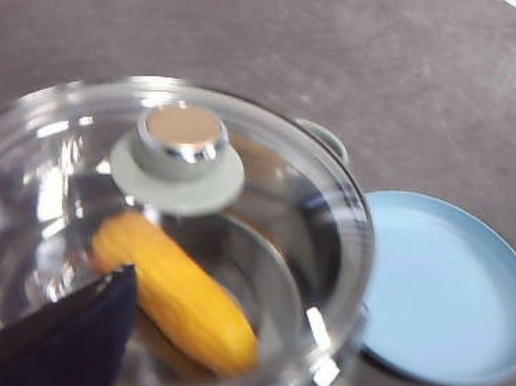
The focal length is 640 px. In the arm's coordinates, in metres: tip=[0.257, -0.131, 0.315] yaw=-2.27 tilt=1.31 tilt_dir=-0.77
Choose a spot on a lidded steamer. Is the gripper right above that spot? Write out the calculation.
Lidded steamer: pixel (181, 162)
Where the gripper would land: below the picture
Offset right in the picture: about -0.063 m
Offset up in the picture: about 0.168 m
Picture right, in the arm's axes = (cos(yaw), sin(yaw)) = (cos(-2.27), sin(-2.27)) = (-0.644, -0.765)
Picture up, in the arm's axes = (-sin(yaw), cos(yaw)) = (0.765, -0.644)
Move = offset right * picture right + offset up * picture up = -0.063 * (-0.644, -0.765) + 0.168 * (0.765, -0.644) = (0.169, -0.060) m
Target = tip + move = (0.257, -0.131) + (0.169, -0.060) = (0.426, -0.191) m
Distance to move = sqrt(0.169^2 + (-0.060)^2) = 0.179 m
Lined up (within 0.02 m)? 0.179 >= 0.02, so no
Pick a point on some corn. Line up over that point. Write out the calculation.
Corn: pixel (174, 293)
Where the gripper would land: below the picture
Offset right in the picture: about -0.059 m
Offset up in the picture: about 0.171 m
Picture right, in the arm's axes = (cos(yaw), sin(yaw)) = (cos(-2.27), sin(-2.27)) = (-0.644, -0.765)
Picture up, in the arm's axes = (-sin(yaw), cos(yaw)) = (0.765, -0.644)
Move = offset right * picture right + offset up * picture up = -0.059 * (-0.644, -0.765) + 0.171 * (0.765, -0.644) = (0.169, -0.065) m
Target = tip + move = (0.257, -0.131) + (0.169, -0.065) = (0.426, -0.196) m
Distance to move = sqrt(0.169^2 + (-0.065)^2) = 0.181 m
Already lined up (within 0.02 m)? 0.181 >= 0.02, so no
